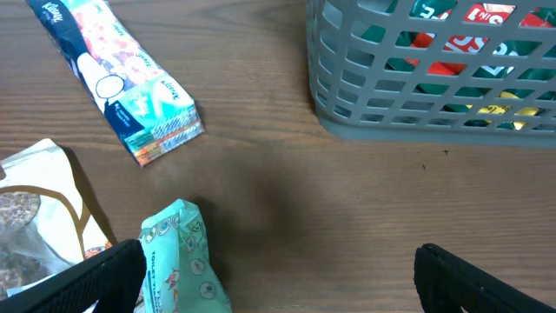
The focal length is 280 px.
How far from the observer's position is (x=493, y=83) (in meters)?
0.225

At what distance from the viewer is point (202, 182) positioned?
11.19 inches

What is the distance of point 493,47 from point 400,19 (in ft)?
0.241

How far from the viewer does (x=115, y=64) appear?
28.0cm

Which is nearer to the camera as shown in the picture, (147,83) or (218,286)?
(218,286)

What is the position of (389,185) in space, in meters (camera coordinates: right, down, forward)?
(0.115, 0.030, 0.296)

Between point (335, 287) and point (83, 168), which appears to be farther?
point (83, 168)

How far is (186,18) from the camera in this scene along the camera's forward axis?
1.410 feet

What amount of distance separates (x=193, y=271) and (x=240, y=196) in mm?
90

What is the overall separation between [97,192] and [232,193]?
130mm

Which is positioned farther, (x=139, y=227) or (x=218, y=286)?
(x=139, y=227)

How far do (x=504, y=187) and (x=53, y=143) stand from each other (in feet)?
1.586

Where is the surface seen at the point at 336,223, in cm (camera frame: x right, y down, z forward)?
(5.4, 6.3, 27.1)

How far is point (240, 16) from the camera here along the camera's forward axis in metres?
0.441

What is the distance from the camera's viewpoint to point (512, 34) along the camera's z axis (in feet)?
0.601

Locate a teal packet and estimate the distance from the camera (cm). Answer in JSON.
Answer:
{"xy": [178, 261], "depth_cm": 19.2}

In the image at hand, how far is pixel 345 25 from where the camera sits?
18.7cm

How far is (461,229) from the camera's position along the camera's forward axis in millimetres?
274
